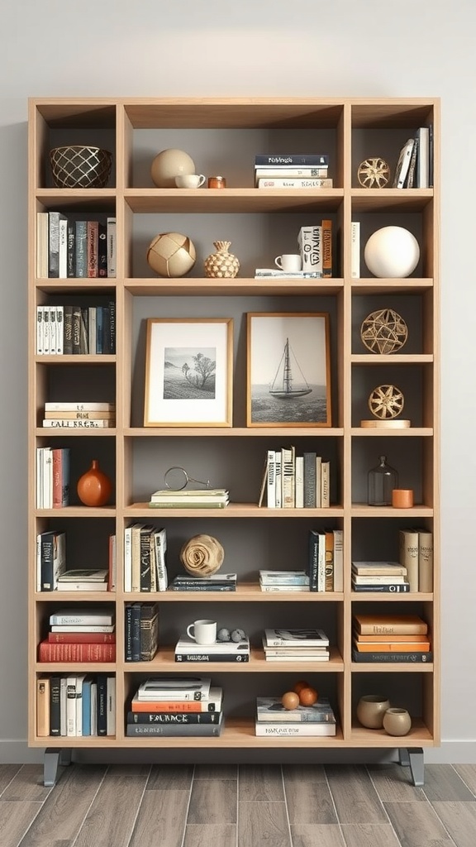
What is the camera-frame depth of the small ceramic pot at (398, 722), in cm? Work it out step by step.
Edge pixels: (396, 708), (396, 737)
True size parallel to the image plane ≈ 9.9 cm
Size in the image = 737 - 708 = 29 px
Focal length ≈ 860 px
Depth = focal length * true size / size in the image = 860 * 9.9 / 29 = 293.6 cm
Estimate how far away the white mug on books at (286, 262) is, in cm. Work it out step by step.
Edge pixels: (274, 263), (301, 263)
True size parallel to the image plane ≈ 9.6 cm
Size in the image = 301 - 274 = 27 px
Depth = focal length * true size / size in the image = 860 * 9.6 / 27 = 305.8 cm
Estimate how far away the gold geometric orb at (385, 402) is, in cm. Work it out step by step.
Edge pixels: (386, 384), (386, 420)
True size parallel to the image plane ≈ 12.5 cm
Size in the image = 420 - 384 = 36 px
Depth = focal length * true size / size in the image = 860 * 12.5 / 36 = 298.6 cm
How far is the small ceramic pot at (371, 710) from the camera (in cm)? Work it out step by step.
Edge pixels: (373, 695), (373, 730)
True size parallel to the image plane ≈ 12.2 cm
Size in the image = 730 - 695 = 35 px
Depth = focal length * true size / size in the image = 860 * 12.2 / 35 = 299.8 cm
